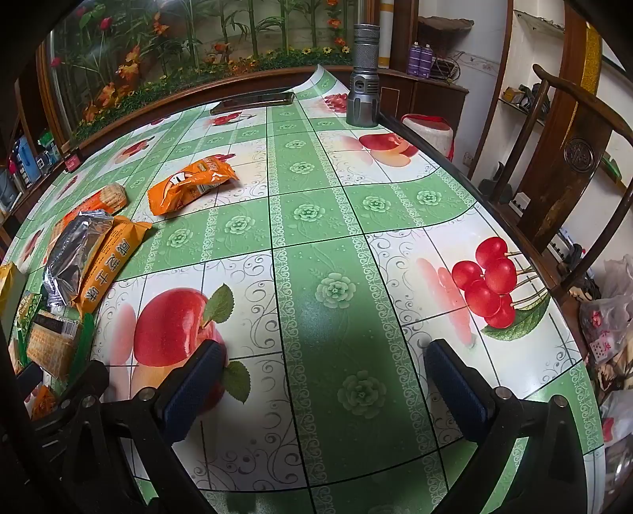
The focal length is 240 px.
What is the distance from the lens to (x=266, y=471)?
0.257 feet

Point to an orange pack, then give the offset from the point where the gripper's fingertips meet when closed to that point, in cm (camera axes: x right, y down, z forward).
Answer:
(190, 183), offset (-10.9, -10.9, 3.9)

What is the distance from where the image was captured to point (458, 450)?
0.260 ft

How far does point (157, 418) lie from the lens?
2.10 inches

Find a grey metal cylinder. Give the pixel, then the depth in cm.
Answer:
(364,75), 23.0 cm

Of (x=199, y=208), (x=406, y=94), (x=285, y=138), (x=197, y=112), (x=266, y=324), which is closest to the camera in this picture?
(x=266, y=324)

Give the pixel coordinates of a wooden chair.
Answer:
[570,166]

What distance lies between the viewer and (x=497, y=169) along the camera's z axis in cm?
99.6

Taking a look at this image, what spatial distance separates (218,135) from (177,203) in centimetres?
18.3

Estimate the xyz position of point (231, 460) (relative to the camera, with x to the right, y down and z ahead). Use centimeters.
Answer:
(-4.1, 8.5, 8.0)

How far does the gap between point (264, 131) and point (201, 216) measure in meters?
0.18

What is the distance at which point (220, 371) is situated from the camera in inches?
4.09

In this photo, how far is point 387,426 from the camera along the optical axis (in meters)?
0.09

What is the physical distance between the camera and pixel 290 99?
365mm

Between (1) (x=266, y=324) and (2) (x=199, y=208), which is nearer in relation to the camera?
(1) (x=266, y=324)

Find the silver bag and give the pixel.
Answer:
(75,248)

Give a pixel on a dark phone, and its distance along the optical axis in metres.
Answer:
[253, 102], 0.371 metres

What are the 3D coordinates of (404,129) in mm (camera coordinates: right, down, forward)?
(103, -181, 258)

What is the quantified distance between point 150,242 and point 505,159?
1.47 m

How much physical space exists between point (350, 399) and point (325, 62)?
1400 millimetres

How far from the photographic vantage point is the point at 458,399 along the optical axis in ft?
0.24

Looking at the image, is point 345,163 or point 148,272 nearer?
point 148,272
